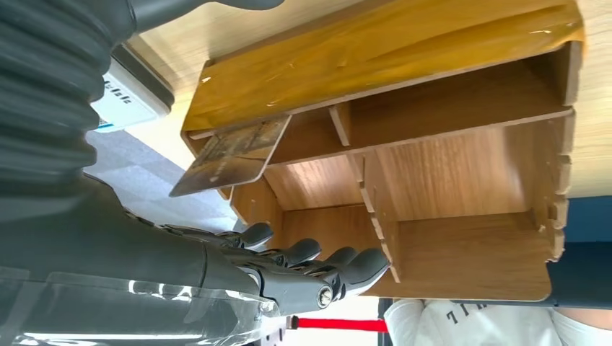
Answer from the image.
What's the camera depth reading for pixel (397, 21)?
Options: 209 millimeters | 143 millimeters
143 millimeters
Find the distance between pixel (296, 65) and the camera.
Options: 167 millimeters | 235 millimeters
167 millimeters
Depth of pixel (425, 117) from the viewer?
Options: 365 millimeters | 235 millimeters | 152 millimeters
152 millimeters
what's the real distance pixel (381, 16) to pixel (338, 143)
Options: 66 millimeters | 40 millimeters | 24 millimeters | 109 millimeters
66 millimeters
distance from camera to pixel (144, 198)?
Options: 1130 millimeters | 1735 millimeters | 2663 millimeters
2663 millimeters
Estimate depth: pixel (381, 16).
Options: 262 millimeters | 86 millimeters | 457 millimeters | 151 millimeters
151 millimeters
